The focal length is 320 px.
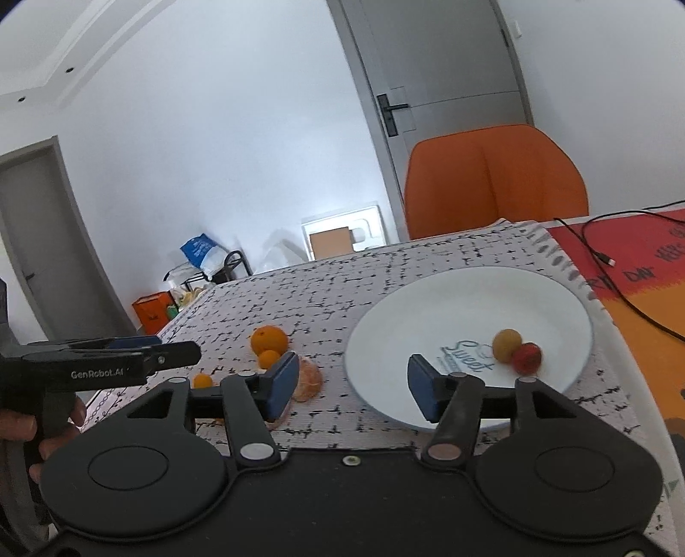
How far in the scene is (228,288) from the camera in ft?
2.04

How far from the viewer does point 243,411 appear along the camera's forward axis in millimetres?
72

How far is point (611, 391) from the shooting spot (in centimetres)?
16.9

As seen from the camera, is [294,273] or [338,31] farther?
[338,31]

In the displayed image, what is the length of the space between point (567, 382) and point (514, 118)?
5.509 feet

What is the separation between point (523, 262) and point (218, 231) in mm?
1999

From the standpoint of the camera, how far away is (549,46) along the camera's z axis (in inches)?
32.97

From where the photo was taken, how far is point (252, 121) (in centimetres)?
162.5

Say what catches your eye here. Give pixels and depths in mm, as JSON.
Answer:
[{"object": "yellow-brown fruit", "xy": [508, 345], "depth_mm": 229}, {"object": "white plate", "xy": [450, 300], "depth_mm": 319}, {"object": "red fruit", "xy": [526, 358], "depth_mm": 208}]

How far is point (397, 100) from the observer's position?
145.0 centimetres

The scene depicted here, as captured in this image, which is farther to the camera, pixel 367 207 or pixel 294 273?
pixel 367 207

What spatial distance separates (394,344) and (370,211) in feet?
4.98

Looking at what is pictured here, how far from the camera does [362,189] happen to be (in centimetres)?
171.4

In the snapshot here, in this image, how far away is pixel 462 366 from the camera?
0.25 m

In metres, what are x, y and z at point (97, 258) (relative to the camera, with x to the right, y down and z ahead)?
(-2.284, -0.224, 2.193)

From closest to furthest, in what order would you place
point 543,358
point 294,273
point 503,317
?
point 543,358
point 503,317
point 294,273

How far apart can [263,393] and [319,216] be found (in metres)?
1.80

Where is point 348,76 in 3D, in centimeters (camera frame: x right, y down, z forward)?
(-1.8, -108.2, 143.2)
